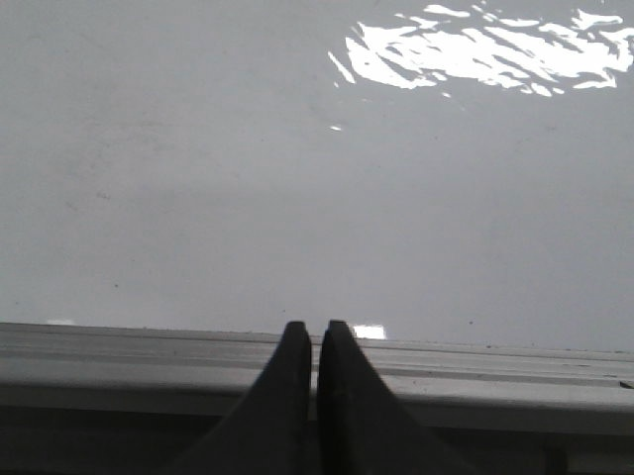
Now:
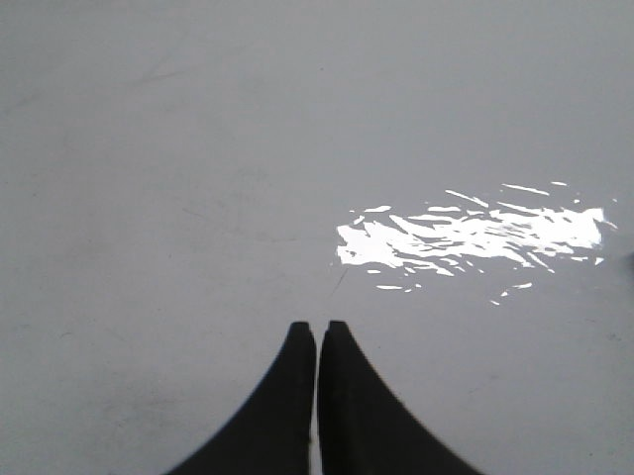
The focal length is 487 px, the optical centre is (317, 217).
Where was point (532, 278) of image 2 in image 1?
[625, 13]
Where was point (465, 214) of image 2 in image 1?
out of view
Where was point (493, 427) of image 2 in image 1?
[542, 179]
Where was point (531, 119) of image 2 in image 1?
out of view
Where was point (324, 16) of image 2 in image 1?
out of view
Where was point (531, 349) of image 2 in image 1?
[605, 97]
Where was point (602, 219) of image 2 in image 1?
out of view
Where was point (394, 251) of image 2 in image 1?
out of view
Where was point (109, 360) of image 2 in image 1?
[90, 70]
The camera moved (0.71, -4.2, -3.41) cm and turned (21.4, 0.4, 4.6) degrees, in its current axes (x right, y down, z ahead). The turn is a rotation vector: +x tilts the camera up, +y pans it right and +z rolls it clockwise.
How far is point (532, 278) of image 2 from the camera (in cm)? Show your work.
Same point in image 1: (625, 13)
Lens distortion: small
Without the rotation = (625, 13) rotated by (-21.4, -0.4, -4.6) degrees = (586, 185)
Parallax in y = 185 − 278 = -93 px
Pixels from centre = 185 − 217 = -32 px
Depth = (focal length × move down − pixels from centre × move ahead) ÷ parallax = (487 × (-4.2) − (-32) × (-3.41)) ÷ (-93) = (-2045.4 − 109.12) ÷ (-93) = -2154.52 ÷ (-93) = 23.2 cm
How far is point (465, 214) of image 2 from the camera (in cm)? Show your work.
Same point in image 1: out of view, so can't triangulate
Depth by eye ≈ 25.5 cm
